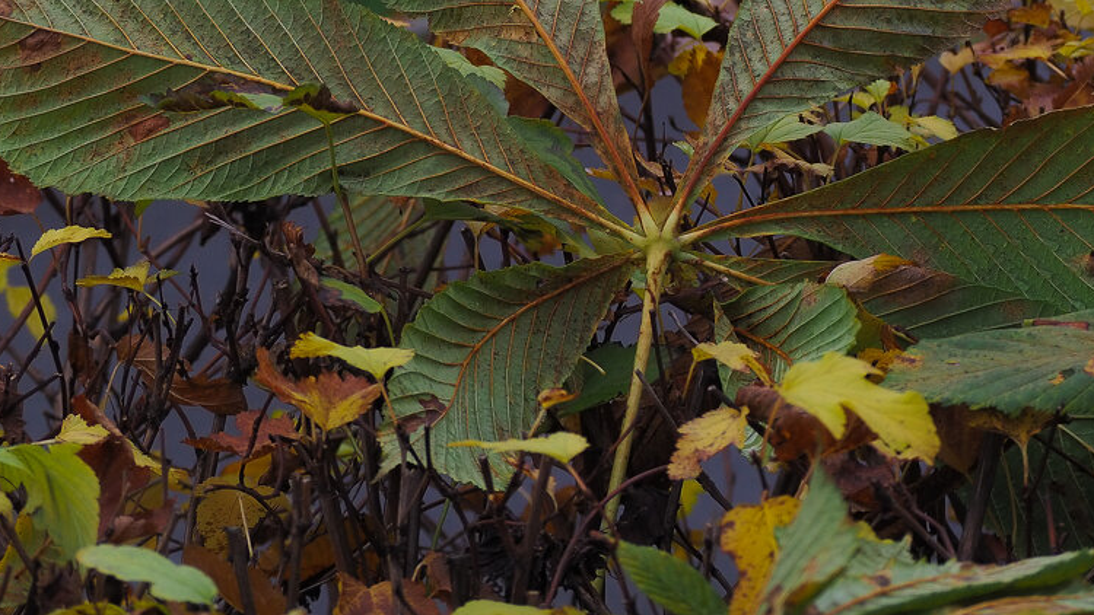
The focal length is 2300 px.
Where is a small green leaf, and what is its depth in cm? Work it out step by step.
Position in the image: (149, 572)
Edges: (79, 551), (216, 595)
Span in pixels = √((216 - 79)² + (595 - 551)²) = 144 px
Physical span ≈ 3.1 cm
Depth = focal length × physical span / span in pixels = 2300 × 3.1 / 144 = 49.5 cm
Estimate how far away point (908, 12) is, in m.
0.624
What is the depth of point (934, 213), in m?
0.611
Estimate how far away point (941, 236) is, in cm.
60.9
